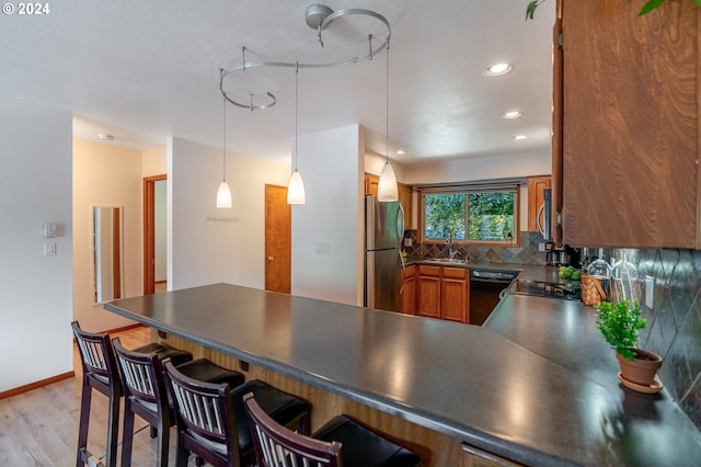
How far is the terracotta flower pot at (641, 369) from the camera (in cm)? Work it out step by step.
Edge pixels: (617, 361), (662, 361)
Physical size ≈ 13.8 cm
Size in pixels = 662 − 617 = 45 px
Focal length ≈ 320 px
Depth = focal length × physical size ÷ size in pixels = 320 × 13.8 ÷ 45 = 98.1 cm
